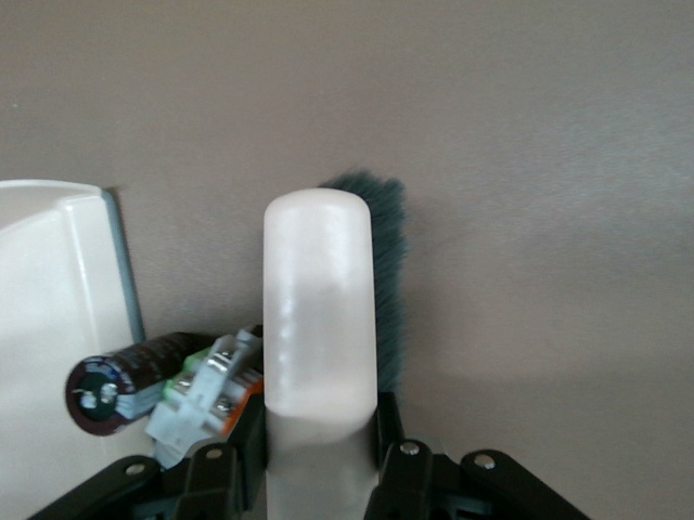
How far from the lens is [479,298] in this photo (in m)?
0.17

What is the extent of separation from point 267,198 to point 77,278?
10.7 centimetres

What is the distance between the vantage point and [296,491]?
133mm

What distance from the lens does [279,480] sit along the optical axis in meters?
0.14

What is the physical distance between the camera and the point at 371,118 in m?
0.18

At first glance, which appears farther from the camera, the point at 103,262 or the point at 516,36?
the point at 103,262

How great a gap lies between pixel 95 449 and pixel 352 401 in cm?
15.5

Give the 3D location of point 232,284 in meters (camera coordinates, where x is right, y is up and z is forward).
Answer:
(-0.054, -0.010, 0.192)

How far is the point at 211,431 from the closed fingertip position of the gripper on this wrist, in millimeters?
45

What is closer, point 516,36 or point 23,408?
point 516,36

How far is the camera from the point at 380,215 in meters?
0.18

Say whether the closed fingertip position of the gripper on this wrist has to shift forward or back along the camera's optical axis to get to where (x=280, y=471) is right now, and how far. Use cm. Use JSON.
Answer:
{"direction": "back", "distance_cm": 2.8}

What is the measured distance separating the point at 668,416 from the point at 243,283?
0.18 meters

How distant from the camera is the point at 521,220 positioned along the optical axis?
16.8cm

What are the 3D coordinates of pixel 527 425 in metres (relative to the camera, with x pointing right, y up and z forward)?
(0.072, -0.066, 0.168)

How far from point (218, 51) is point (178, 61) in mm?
21

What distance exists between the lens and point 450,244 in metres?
0.17

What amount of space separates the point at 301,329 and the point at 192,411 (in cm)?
6.7

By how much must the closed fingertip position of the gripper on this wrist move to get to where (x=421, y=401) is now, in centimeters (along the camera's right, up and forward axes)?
(4.1, 0.1, 1.3)

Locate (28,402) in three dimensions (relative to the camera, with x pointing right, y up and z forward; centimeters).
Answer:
(-16.7, -7.3, 21.6)

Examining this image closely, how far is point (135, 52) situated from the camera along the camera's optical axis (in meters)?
0.20

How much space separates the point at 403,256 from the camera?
0.581ft

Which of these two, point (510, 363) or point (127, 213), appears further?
point (127, 213)

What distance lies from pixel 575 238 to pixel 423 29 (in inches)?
4.16

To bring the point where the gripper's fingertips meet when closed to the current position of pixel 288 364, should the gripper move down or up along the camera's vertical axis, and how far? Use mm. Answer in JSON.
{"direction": "up", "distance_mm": 26}
